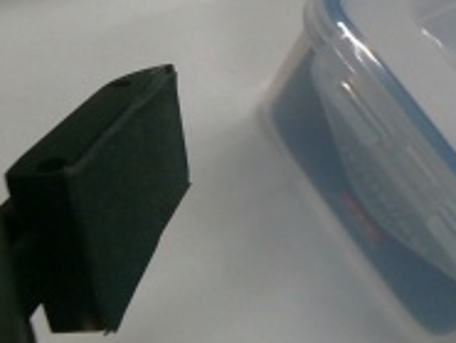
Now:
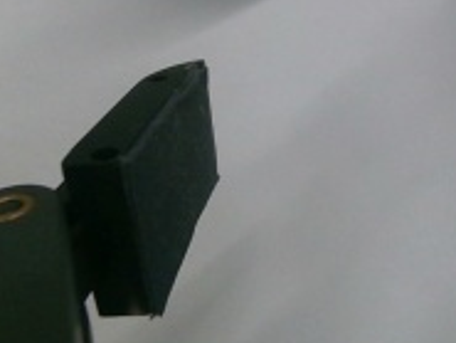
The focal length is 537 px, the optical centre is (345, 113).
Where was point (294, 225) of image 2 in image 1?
[239, 319]
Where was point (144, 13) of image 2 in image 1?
hidden
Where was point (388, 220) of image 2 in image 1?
[326, 322]
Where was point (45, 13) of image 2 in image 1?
[20, 68]
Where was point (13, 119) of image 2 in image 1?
out of view
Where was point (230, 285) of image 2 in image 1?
out of view
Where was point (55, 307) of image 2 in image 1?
on the gripper
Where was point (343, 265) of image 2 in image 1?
out of view
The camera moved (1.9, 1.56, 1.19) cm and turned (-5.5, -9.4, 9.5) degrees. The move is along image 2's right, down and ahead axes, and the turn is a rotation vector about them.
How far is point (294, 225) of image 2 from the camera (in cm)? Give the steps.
Match in image 1: (239, 319)
Lens distortion: small
With the camera's turn undone = (239, 319) rotated by (5.5, 9.4, -9.5) degrees = (360, 266)
Shift in x = 360 - 294 = 66 px
Pixels from centre = 360 - 345 = 15 px
Depth = (focal length * move right - pixels from centre * move ahead) / shift = (537 * 1.9 - 15 * 1.19) / 66 = (1020.3 - 17.85) / 66 = 1002.45 / 66 = 15.2 cm
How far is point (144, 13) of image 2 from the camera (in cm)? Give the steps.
Match in image 1: hidden, so can't triangulate
Depth by eye: about 17.7 cm
